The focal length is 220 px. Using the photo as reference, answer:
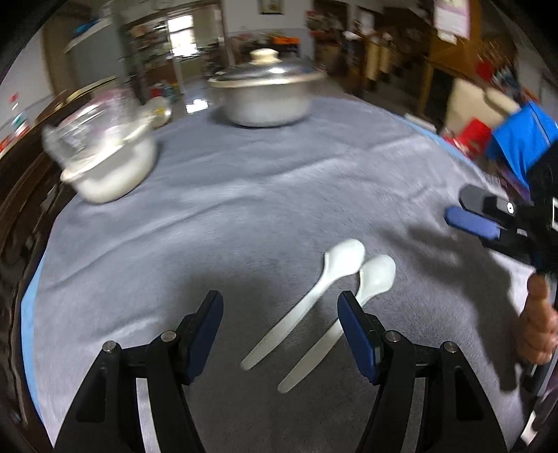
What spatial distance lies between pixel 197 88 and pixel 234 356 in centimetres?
460.8

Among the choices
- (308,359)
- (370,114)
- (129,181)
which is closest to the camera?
(308,359)

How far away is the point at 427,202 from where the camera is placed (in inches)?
8.60

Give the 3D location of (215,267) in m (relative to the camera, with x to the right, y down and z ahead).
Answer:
(-0.056, 0.025, 0.182)

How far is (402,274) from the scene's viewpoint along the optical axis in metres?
0.166

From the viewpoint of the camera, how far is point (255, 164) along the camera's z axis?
275mm

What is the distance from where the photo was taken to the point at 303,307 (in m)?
0.157

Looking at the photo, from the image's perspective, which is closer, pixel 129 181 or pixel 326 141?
pixel 129 181

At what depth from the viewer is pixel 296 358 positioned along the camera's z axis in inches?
5.31

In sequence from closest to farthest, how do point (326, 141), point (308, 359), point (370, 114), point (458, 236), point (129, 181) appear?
point (308, 359), point (458, 236), point (129, 181), point (326, 141), point (370, 114)

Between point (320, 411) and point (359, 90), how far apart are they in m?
3.312

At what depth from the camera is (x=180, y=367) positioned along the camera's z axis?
0.061 metres

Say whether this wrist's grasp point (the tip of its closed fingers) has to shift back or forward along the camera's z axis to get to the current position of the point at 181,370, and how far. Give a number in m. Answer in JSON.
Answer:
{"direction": "back", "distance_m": 0.071}

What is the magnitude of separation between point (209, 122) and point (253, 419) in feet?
1.611

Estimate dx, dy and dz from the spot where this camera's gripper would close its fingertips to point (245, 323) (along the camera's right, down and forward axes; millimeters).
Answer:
(-25, 29, 21)

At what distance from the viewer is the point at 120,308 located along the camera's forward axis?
0.513ft

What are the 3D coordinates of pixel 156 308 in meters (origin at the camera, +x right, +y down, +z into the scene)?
(-0.107, 0.061, 0.159)

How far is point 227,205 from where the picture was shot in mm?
229

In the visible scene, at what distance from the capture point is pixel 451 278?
0.157 meters

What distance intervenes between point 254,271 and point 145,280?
10.9 cm

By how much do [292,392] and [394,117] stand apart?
0.552m

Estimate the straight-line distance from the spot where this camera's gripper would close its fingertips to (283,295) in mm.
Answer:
36

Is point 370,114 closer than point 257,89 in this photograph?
No

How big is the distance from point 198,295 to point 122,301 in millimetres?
86

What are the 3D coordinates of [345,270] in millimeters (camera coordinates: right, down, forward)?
(55, 26, 172)

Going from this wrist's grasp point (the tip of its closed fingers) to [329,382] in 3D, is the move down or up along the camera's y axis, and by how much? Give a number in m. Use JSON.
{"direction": "down", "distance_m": 0.064}
